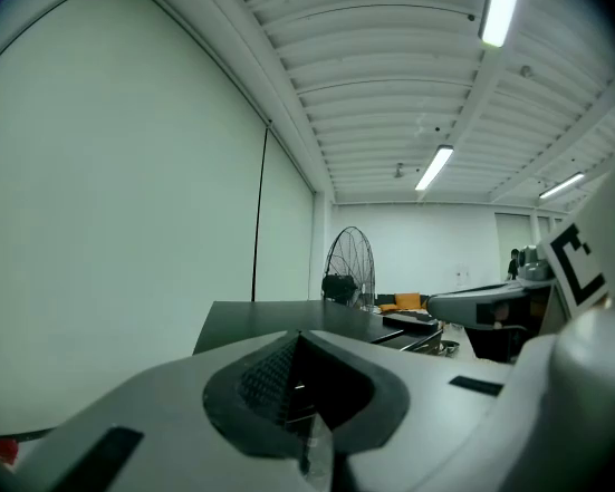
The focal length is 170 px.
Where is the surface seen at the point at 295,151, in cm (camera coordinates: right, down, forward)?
(-14.9, -123.7, 202.1)

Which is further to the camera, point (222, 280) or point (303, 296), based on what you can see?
point (303, 296)

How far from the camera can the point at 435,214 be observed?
10.876 ft

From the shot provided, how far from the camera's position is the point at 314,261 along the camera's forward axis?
287.0 cm

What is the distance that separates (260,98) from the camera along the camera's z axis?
4.045 ft

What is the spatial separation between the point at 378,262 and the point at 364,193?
159.1cm

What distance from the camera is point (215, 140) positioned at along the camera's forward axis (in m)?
0.895

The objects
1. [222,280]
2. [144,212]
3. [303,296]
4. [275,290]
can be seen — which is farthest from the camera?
[303,296]

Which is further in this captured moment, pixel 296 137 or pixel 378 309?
pixel 378 309

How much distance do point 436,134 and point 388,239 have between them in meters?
2.271

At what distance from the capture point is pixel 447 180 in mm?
2633

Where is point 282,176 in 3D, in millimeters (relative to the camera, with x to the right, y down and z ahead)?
(-280, -806, 1860)

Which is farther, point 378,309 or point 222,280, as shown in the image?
point 378,309

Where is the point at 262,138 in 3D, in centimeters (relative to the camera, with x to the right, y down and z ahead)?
(-41.9, -103.7, 143.1)

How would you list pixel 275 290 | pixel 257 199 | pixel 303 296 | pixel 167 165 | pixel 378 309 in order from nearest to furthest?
pixel 167 165, pixel 257 199, pixel 275 290, pixel 303 296, pixel 378 309

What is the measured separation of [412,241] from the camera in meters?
3.401

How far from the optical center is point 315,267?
285.0 centimetres

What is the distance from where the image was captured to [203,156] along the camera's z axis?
0.818 metres

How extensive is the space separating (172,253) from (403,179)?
3.621 metres

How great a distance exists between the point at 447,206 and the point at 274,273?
160.10 inches

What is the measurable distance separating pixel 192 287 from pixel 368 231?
359.7 centimetres

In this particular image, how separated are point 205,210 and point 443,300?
3.462ft

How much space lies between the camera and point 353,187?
139.70 inches
